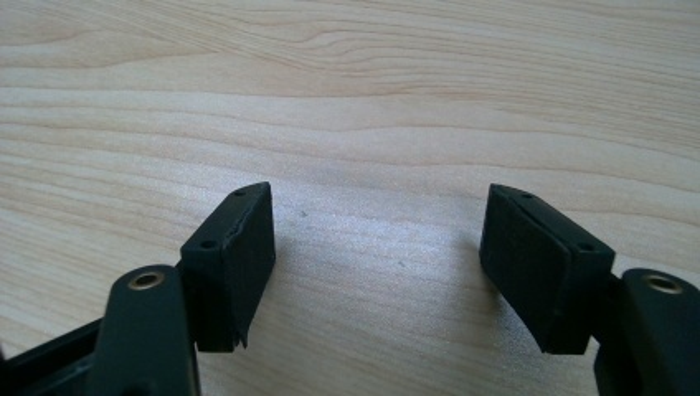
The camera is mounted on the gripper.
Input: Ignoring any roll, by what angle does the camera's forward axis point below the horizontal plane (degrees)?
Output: 61
